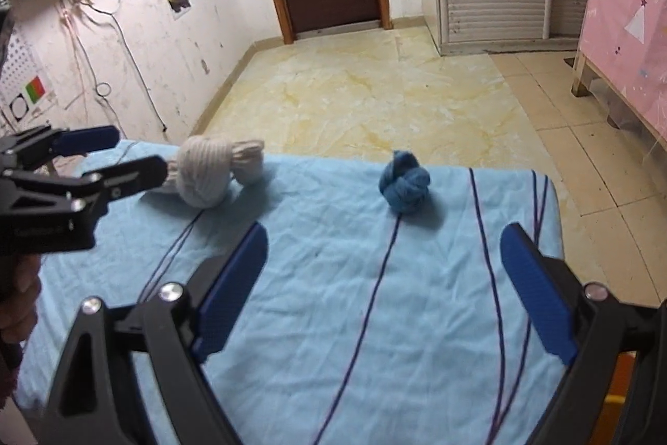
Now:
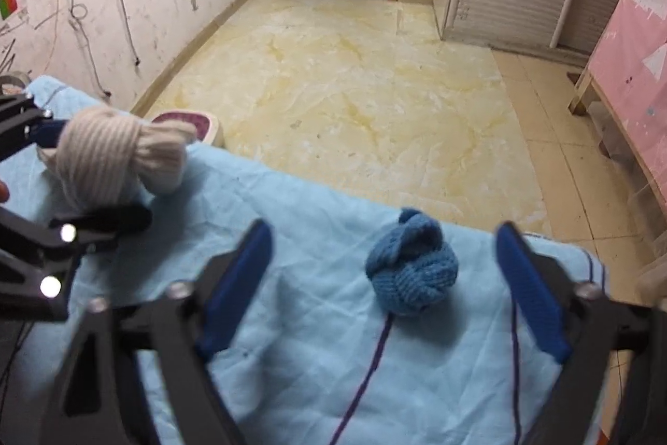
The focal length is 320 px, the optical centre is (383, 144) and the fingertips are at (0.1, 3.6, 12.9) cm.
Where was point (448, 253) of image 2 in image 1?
[422, 168]
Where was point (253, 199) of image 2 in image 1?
[310, 173]
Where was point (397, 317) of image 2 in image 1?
[402, 214]
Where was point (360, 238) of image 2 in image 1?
[376, 179]
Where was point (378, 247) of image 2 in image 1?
[383, 173]
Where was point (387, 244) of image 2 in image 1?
[387, 169]
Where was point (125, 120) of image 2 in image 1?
[221, 139]
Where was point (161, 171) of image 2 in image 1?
[251, 164]
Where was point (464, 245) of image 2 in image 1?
[439, 172]
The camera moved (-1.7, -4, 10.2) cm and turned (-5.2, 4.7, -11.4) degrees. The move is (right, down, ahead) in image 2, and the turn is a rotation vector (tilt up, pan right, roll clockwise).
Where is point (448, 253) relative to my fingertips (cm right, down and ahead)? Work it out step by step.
In image 1: (422, 168)
Lens distortion: small
With the camera's turn undone = (422, 168) rotated by (5.2, -4.7, 11.4) degrees = (393, 144)
Shift in y = 144 − 253 = -109 px
Pixels from centre = 144 − 144 = 0 px
Depth = (focal length × move down − pixels from centre × move ahead) / shift = (320 × (-4) − 0 × 10.2) / (-109) = (-1280 − 0) / (-109) = -1280 / (-109) = 11.7 cm
Right of the camera ≈ 2.5 cm
Down from the camera ≈ 4.2 cm
Offset = (right, down, depth) − fingertips = (2.5, 4.2, 11.7) − (0.1, 3.6, 12.9) = (2.4, 0.6, -1.2) cm
Would closing now pinch that exact spot? maybe
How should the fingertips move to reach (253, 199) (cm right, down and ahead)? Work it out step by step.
In image 1: (310, 173)
Lens distortion: small
With the camera's turn undone = (310, 173) rotated by (5.2, -4.7, 11.4) degrees = (281, 126)
Shift in y = 126 − 199 = -73 px
Pixels from centre = 126 − 144 = -18 px
Depth = (focal length × move down − pixels from centre × move ahead) / shift = (320 × (-4) − (-18) × 10.2) / (-73) = (-1280 − (-183.6)) / (-73) = -1096.4 / (-73) = 15.0 cm
Right of the camera ≈ -6.6 cm
Down from the camera ≈ 2.8 cm
Offset = (right, down, depth) − fingertips = (-6.6, 2.8, 15.0) − (0.1, 3.6, 12.9) = (-6.7, -0.8, 2.1) cm
Would closing now pinch that exact spot? no
